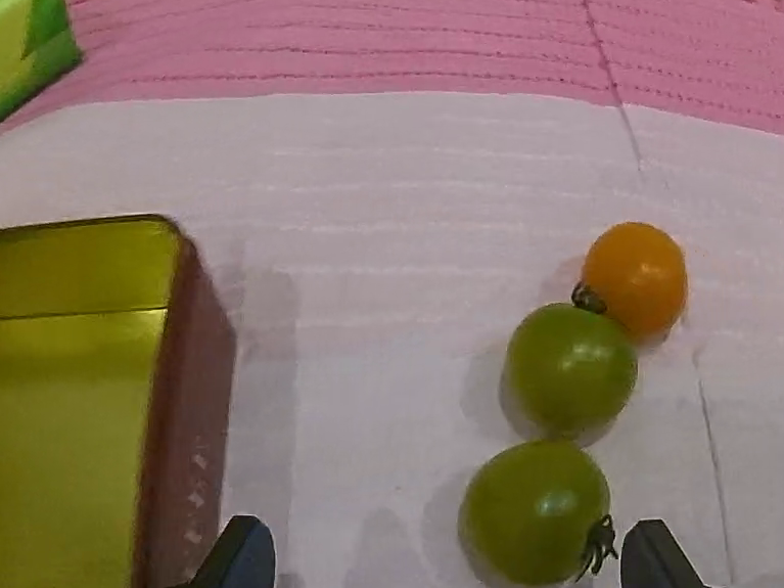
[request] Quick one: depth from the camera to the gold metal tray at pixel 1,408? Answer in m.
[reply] ~0.176m
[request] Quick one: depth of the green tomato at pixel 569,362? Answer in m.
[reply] ~0.157m
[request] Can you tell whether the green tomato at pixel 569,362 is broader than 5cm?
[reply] no
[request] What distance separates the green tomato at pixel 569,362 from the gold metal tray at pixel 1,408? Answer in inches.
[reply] ~7.3in
